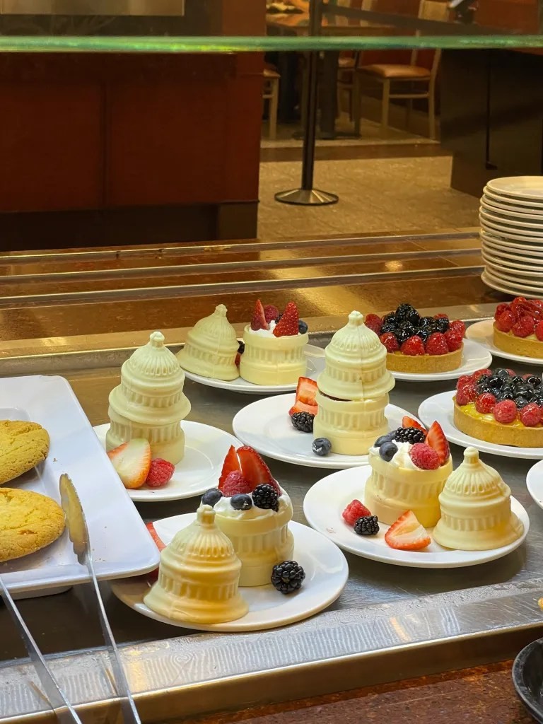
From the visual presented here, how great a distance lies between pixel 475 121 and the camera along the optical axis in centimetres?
435

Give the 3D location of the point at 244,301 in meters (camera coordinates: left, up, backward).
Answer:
(0.04, 0.09, -1.53)

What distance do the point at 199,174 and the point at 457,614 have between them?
1.76 metres

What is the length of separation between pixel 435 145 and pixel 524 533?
3536mm

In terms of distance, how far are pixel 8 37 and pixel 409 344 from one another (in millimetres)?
648

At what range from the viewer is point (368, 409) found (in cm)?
114

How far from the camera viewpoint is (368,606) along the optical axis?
0.81 meters

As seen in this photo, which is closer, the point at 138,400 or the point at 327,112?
the point at 138,400

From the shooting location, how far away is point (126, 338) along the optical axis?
1.34 metres

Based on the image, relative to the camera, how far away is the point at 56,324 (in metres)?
1.37

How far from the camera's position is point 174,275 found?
1590mm

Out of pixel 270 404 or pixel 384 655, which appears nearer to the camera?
pixel 384 655

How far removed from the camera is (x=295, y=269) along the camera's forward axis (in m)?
1.66

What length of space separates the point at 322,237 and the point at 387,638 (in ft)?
3.75

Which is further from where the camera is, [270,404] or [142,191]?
[142,191]

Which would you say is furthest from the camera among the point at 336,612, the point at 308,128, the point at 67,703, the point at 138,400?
the point at 308,128

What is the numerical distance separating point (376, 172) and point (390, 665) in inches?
142

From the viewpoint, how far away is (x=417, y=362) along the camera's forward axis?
138 centimetres

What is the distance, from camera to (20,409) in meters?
1.11

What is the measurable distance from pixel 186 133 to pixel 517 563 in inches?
69.0

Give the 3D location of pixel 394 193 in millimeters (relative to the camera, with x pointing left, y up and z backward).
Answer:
(-516, 705, -4223)

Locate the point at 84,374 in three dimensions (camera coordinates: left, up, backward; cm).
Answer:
(23, -2, -126)

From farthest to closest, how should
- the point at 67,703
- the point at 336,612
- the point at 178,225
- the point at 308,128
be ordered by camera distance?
the point at 308,128
the point at 178,225
the point at 336,612
the point at 67,703
